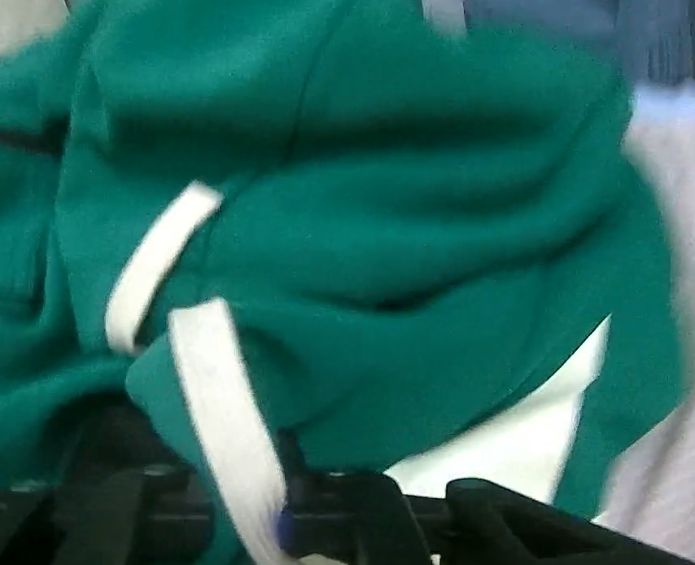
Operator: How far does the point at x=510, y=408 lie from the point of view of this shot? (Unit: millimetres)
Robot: 193 mm
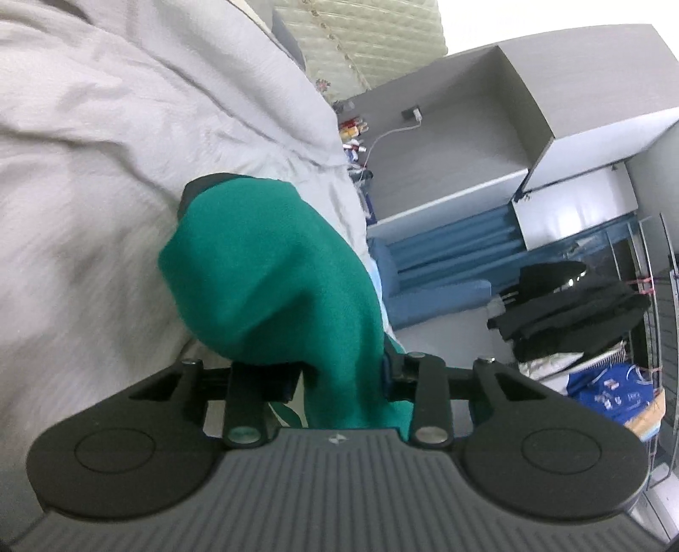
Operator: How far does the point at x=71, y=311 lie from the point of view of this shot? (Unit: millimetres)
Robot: 166 mm
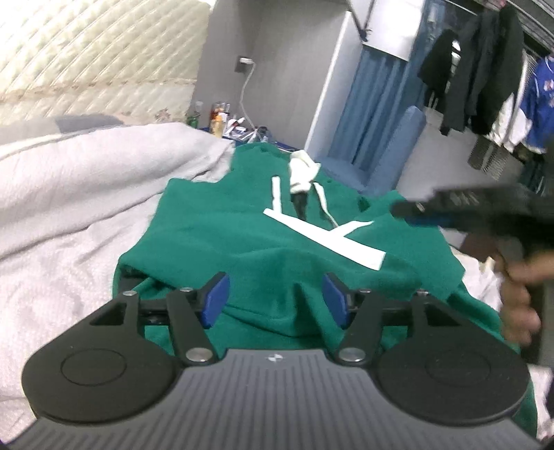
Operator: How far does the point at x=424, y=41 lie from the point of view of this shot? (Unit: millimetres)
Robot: 1349 mm
